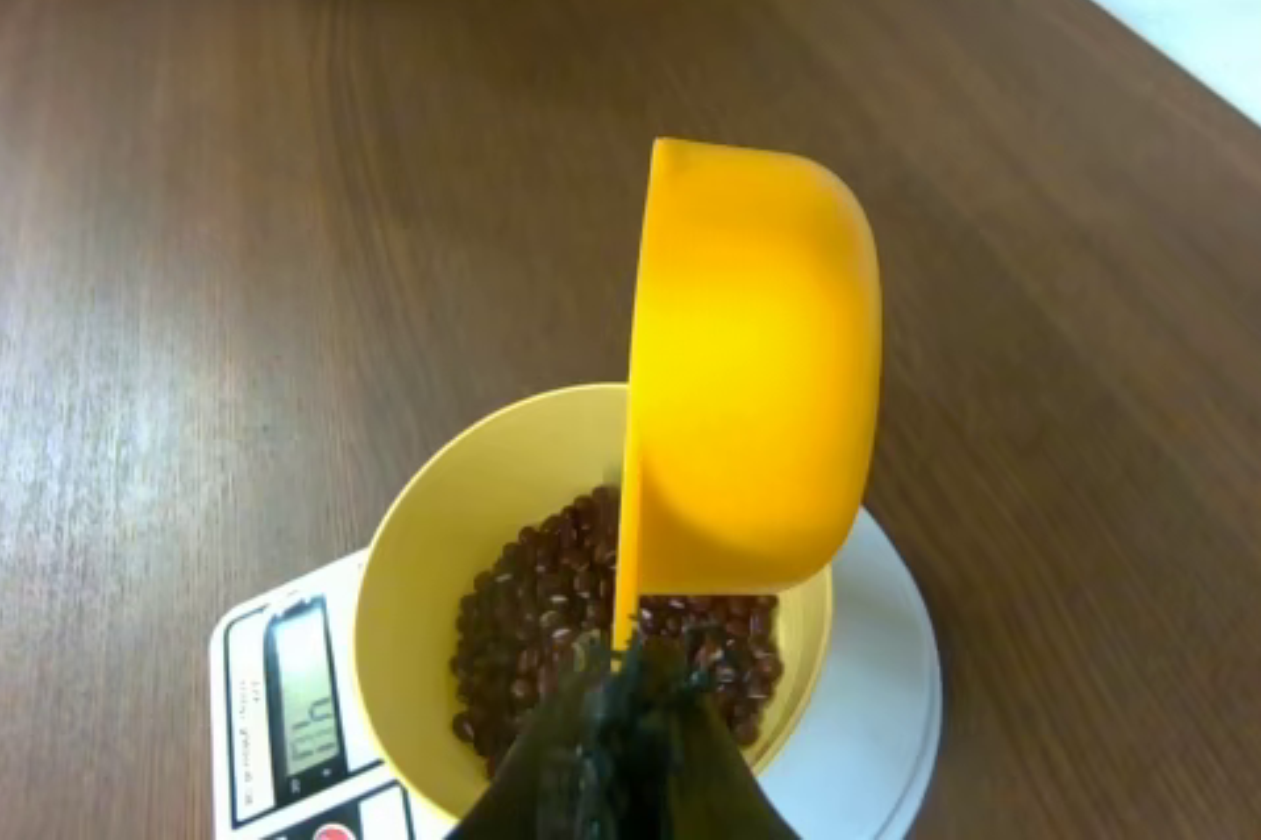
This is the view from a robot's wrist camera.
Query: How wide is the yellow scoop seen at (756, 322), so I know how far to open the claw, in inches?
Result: 1.1 in
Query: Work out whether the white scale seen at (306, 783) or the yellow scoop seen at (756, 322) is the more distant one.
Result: the white scale
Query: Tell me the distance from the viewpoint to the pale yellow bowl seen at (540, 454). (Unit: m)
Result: 0.256 m
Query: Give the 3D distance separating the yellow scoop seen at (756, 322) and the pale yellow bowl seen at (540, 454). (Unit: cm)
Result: 16.9 cm
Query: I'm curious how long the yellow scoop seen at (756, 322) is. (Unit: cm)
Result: 5.4 cm
